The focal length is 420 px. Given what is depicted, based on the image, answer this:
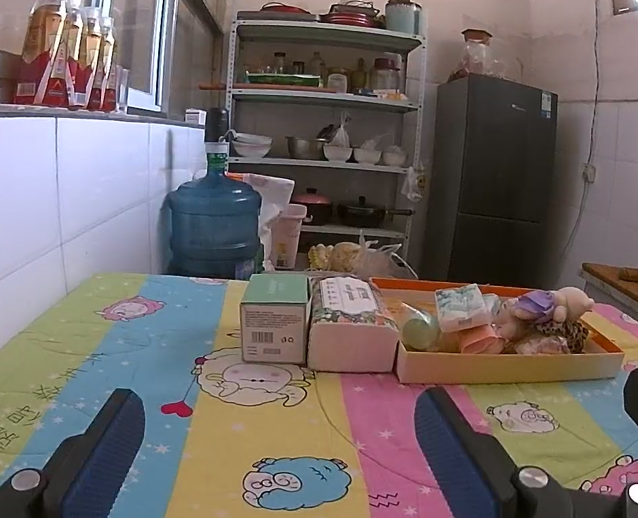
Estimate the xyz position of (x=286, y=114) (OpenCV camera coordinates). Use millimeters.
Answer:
(-180, -837, 2315)

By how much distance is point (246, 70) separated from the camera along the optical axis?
2220mm

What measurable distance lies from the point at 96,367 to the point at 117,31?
896mm

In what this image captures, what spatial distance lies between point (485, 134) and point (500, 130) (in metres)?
0.09

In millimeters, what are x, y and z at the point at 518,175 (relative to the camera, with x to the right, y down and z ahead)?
(1037, -437, 1961)

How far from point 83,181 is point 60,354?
33.3 centimetres

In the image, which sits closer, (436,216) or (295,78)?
(295,78)

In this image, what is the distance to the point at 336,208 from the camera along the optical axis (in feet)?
7.59

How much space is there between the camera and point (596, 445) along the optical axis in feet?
0.95

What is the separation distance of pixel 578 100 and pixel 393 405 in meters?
2.33

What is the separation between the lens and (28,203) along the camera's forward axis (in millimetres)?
432

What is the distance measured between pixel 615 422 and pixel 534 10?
2.87 metres

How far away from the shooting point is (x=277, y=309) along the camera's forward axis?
39.1cm

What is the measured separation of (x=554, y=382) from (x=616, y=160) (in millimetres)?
1869

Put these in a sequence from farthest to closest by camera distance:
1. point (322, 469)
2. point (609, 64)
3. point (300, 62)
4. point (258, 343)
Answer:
point (300, 62) → point (609, 64) → point (258, 343) → point (322, 469)

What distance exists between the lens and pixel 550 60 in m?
2.10

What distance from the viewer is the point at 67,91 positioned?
19.13 inches

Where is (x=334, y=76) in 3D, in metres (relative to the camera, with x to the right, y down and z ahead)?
(0.105, -1.030, 2.202)

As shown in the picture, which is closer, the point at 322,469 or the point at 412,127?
the point at 322,469

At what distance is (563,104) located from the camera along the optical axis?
6.685 feet

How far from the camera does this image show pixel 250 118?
2.28 metres

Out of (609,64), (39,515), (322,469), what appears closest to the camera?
(39,515)

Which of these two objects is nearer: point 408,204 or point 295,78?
point 295,78
